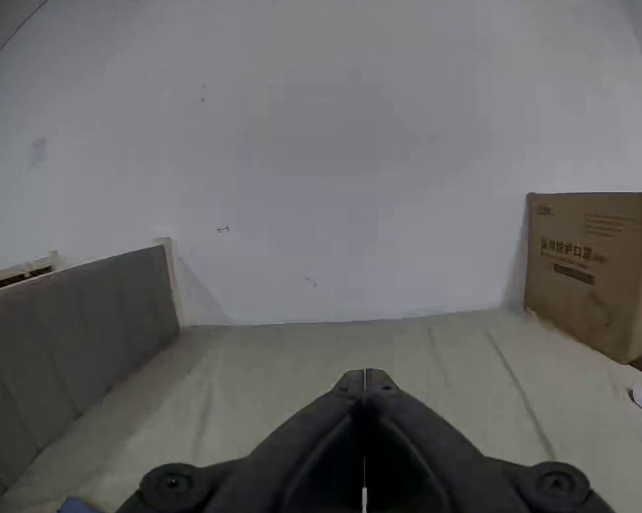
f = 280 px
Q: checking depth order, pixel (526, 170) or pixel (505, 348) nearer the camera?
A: pixel (505, 348)
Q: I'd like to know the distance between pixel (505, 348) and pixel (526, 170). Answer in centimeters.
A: 74.9 centimetres
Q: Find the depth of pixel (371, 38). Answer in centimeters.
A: 88.4 centimetres
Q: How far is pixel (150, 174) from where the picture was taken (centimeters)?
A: 105.7 centimetres
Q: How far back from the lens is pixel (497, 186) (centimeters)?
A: 93.8 centimetres
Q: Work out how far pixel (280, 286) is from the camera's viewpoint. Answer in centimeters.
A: 108.5 centimetres
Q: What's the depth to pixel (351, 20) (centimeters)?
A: 87.5 centimetres
